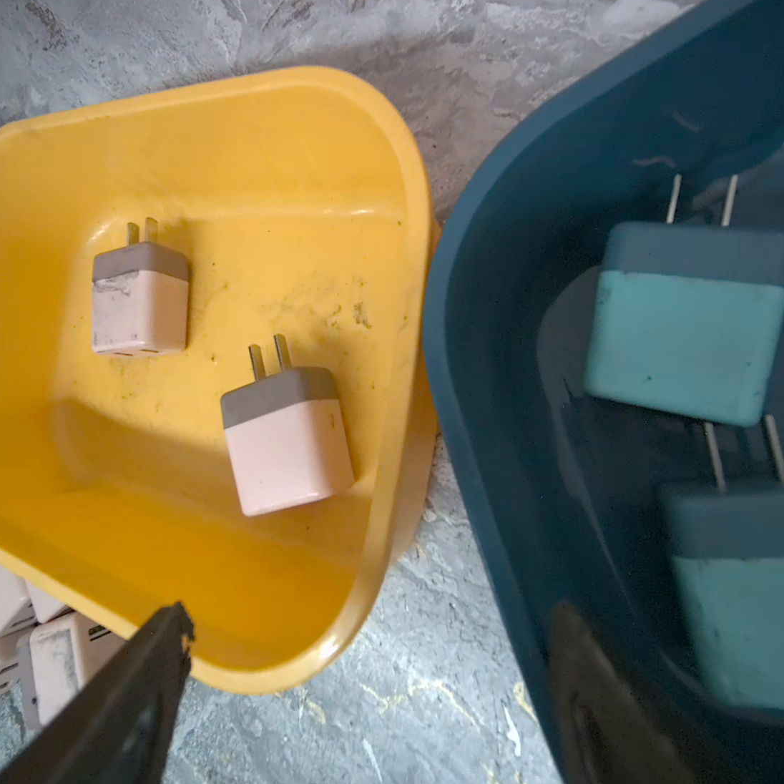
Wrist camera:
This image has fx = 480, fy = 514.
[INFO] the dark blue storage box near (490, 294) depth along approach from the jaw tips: 6.7 cm
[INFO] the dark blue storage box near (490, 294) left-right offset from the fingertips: Right: 3.0 cm
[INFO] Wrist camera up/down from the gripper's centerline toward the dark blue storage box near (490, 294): Up
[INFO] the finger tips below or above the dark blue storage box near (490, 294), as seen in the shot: Below
